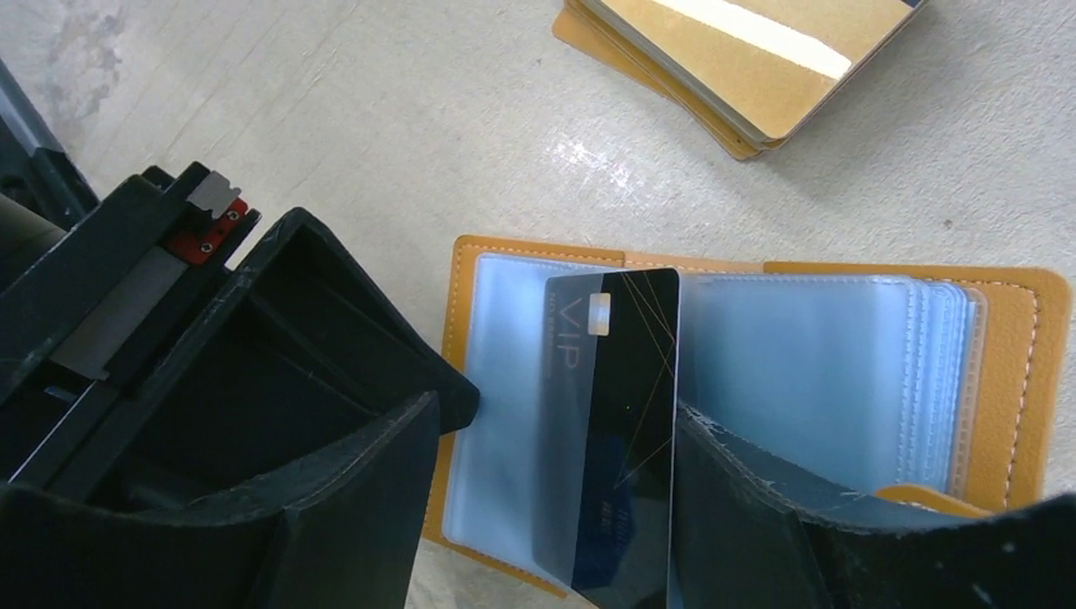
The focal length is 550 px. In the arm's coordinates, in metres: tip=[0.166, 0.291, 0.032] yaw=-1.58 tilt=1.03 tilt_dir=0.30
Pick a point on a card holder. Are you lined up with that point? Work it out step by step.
Card holder: at (1015, 368)
Where the gripper would land, going straight down: (547, 409)
Offset right in the picture ≈ 0.107 m
Offset up in the picture ≈ 0.009 m
Picture right, in the arm's axes = (cos(yaw), sin(yaw)) = (cos(-1.58), sin(-1.58)) = (-0.009, -1.000)
Picture up, in the arm's axes = (-sin(yaw), cos(yaw)) = (1.000, -0.009)
Move = offset right · picture right + offset up · picture up = 0.107 · (-0.009, -1.000) + 0.009 · (1.000, -0.009) = (0.008, -0.107) m
Goal = tip + move = (0.166, 0.291) + (0.008, -0.107) = (0.174, 0.184) m
Length of the move = √(0.008² + (-0.107)²) = 0.107 m
Lined up (within 0.02 m)? 0.107 ≥ 0.02, so no
